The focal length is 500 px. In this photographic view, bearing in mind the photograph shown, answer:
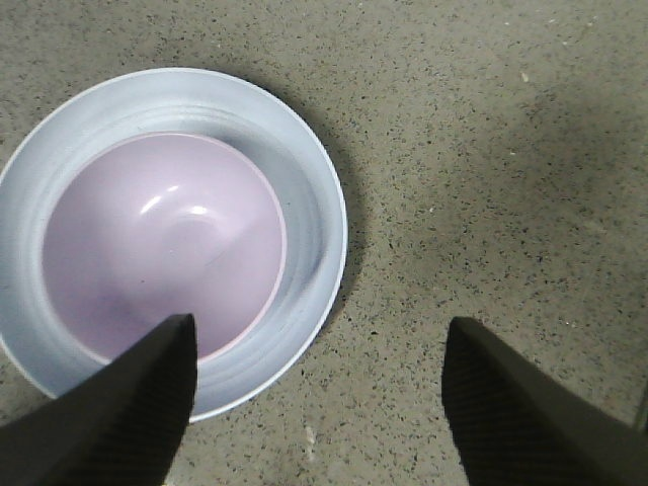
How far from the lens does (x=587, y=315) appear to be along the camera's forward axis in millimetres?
324

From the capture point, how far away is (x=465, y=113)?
0.36 meters

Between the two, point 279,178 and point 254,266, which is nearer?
point 254,266

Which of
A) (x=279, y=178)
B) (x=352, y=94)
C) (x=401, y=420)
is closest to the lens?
(x=401, y=420)

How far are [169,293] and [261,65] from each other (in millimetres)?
181

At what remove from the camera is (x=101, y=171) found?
0.996 feet

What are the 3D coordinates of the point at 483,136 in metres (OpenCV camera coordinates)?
(0.113, -0.064, 0.359)

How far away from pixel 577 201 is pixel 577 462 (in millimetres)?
317

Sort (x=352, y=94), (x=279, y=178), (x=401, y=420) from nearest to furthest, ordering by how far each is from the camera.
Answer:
(x=401, y=420)
(x=279, y=178)
(x=352, y=94)

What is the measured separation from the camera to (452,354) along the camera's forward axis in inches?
4.49

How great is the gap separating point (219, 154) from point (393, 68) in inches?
6.18

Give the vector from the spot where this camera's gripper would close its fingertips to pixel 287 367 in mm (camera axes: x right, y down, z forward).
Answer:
(-22, 51, 168)

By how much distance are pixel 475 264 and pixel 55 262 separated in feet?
0.83

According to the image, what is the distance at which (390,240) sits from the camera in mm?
338

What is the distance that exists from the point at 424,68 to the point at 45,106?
0.28 meters

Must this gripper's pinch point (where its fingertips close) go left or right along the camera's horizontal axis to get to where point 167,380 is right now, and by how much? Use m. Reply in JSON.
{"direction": "left", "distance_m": 0.030}

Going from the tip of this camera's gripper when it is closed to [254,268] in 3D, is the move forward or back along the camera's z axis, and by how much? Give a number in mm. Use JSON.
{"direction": "forward", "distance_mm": 193}

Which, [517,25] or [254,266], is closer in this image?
[254,266]

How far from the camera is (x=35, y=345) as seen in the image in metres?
0.30

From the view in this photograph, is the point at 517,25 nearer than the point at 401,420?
No

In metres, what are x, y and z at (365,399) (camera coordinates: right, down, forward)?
(0.025, 0.107, 0.310)

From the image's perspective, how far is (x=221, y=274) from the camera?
316 millimetres

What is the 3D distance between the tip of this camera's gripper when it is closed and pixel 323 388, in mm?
204

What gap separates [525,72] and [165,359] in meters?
0.36

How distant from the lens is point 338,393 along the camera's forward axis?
12.25 inches

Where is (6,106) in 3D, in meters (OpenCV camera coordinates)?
(-0.232, -0.087, 0.369)

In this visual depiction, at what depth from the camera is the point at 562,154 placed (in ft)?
1.16
